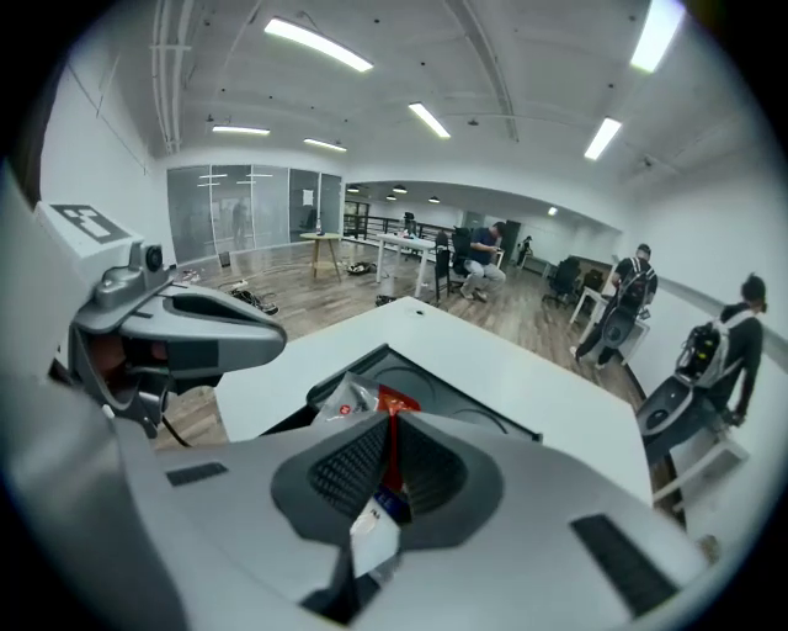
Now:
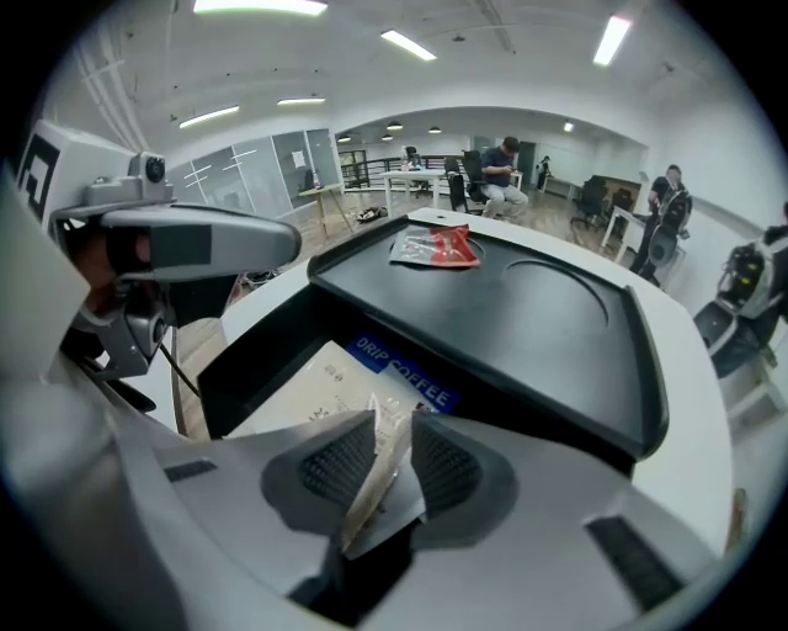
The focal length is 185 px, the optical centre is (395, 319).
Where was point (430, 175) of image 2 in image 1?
[421, 246]
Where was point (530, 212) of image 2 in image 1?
[506, 288]
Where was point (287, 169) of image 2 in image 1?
[295, 202]
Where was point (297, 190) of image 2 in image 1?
[298, 225]
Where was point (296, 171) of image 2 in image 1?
[302, 207]
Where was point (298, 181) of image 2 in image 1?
[302, 217]
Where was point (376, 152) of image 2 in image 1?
[378, 208]
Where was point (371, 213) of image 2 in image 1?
[361, 268]
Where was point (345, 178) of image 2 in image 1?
[345, 226]
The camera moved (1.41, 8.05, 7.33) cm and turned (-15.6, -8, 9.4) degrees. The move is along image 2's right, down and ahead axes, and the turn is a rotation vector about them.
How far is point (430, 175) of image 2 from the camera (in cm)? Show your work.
In image 1: (421, 246)
Lens distortion: too large to triangulate
Estimated depth ~ 183.0 cm
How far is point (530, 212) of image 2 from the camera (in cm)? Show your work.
In image 1: (506, 288)
Lens distortion: too large to triangulate
Estimated depth ~ 287.7 cm
